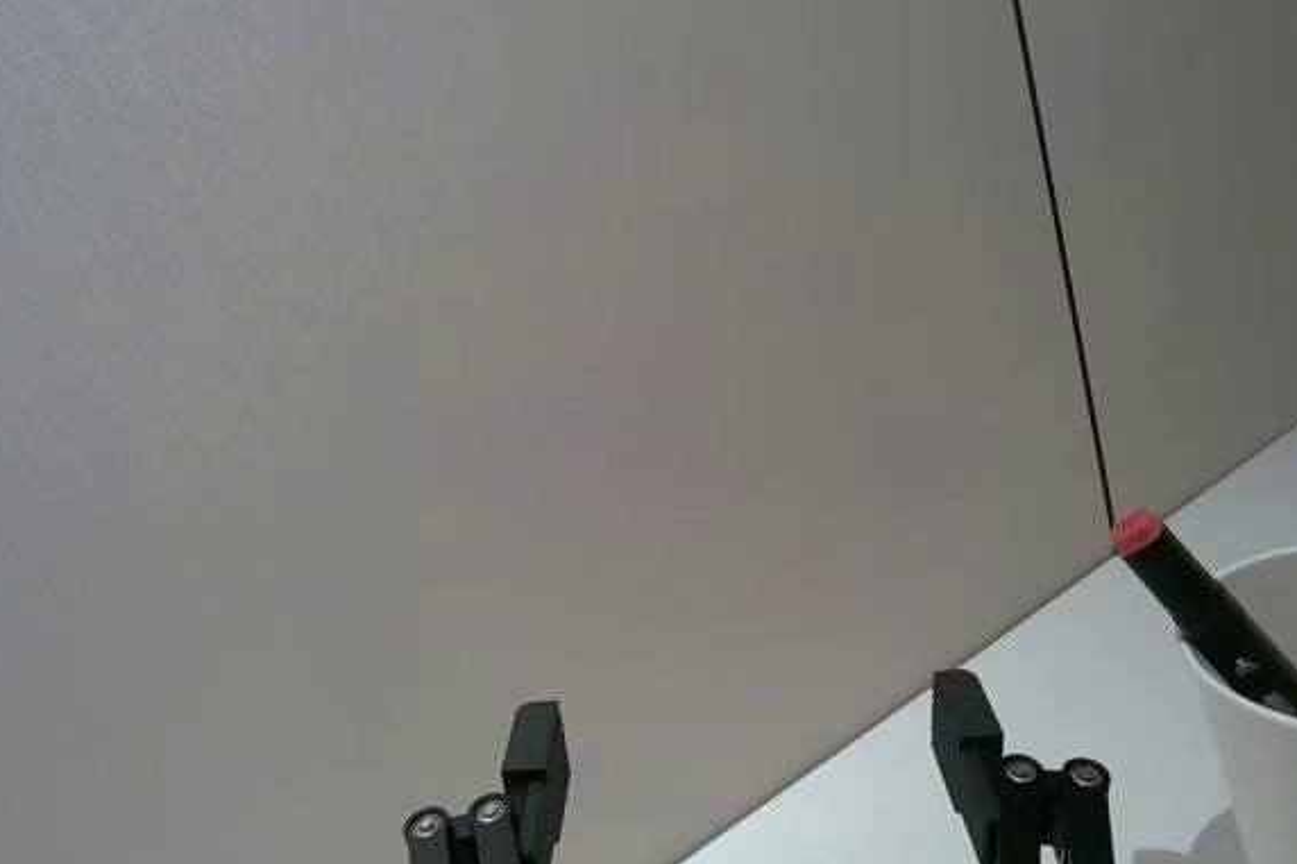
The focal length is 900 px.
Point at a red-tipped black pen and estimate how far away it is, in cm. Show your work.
Position in the image: (1216, 624)
Edge pixels: (1197, 653), (1245, 611)
Apparent size = √((1245 − 1197)² + (653 − 611)²) = 64 px
True size ≈ 1.7 cm
Distance from the camera = focal length × true size / apparent size = 900 × 1.7 / 64 = 23.9 cm
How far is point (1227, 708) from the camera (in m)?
0.225
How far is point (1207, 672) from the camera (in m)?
0.242
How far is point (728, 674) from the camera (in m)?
0.381
